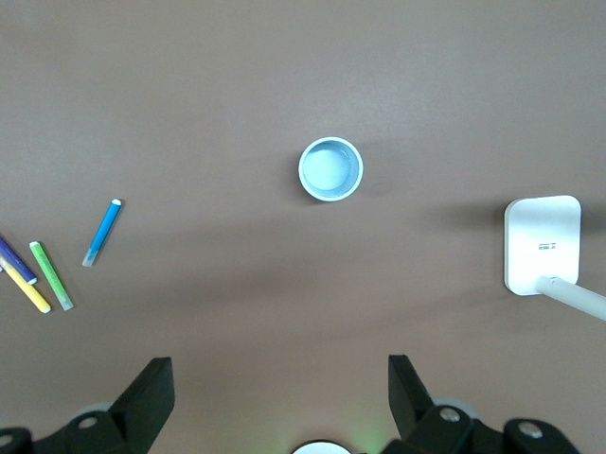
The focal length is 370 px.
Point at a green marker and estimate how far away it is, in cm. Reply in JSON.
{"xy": [51, 273], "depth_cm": 64.4}
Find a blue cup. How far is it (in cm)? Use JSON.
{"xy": [330, 169], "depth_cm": 60.8}
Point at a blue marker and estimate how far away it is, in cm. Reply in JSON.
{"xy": [101, 232], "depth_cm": 62.0}
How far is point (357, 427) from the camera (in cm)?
70.1
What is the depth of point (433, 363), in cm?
67.3
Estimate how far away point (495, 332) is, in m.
0.660
